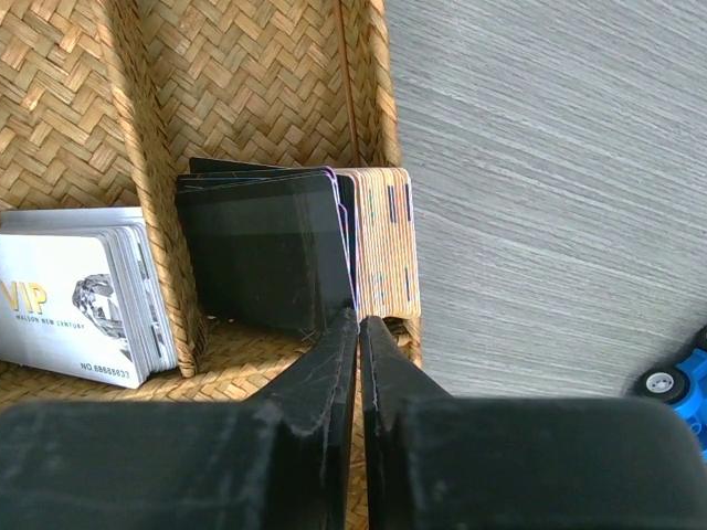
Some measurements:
is the camera less than 0.5 m away from the point at 700,199
Yes or no?
Yes.
Which is farther out, the point at 114,244 or the point at 705,320?
The point at 705,320.
From the camera, how far is the point at 697,59?
0.247 m.
Estimate the camera's range to the point at 562,229.
0.258 m.
